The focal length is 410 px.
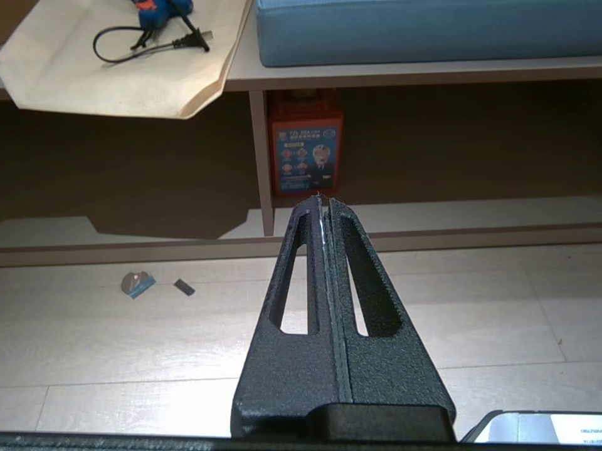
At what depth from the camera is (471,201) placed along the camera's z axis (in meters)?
0.875

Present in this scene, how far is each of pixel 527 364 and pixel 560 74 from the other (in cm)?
49.2

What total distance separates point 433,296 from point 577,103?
0.671m

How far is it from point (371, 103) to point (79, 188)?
28.82 inches

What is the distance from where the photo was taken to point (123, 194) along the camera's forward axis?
0.874m

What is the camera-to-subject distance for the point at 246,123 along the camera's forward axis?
1016 mm

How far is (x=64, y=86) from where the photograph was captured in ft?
1.706

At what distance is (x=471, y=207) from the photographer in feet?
2.834

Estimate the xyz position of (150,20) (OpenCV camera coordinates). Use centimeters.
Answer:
(-21.8, -29.6, 58.1)

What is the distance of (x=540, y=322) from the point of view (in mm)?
793

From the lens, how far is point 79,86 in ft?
1.709

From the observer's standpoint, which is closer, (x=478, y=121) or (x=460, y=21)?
(x=460, y=21)

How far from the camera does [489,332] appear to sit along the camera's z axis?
0.779 m

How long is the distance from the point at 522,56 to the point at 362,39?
0.225m

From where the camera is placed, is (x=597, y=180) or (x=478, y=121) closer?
(x=597, y=180)

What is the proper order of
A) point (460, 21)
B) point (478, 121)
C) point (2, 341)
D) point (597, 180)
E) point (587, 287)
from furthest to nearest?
point (478, 121) > point (597, 180) > point (587, 287) > point (2, 341) > point (460, 21)

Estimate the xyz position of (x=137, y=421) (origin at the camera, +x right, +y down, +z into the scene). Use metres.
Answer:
(-0.275, 0.331, 0.671)

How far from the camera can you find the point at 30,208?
0.849 meters

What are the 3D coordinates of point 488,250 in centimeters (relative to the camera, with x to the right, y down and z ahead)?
(40.4, 5.5, 89.1)

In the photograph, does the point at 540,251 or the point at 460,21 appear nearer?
the point at 460,21

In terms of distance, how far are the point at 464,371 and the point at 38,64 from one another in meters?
0.825

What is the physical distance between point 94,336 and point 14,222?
0.306 metres

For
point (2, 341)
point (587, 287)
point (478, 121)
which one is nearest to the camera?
point (2, 341)
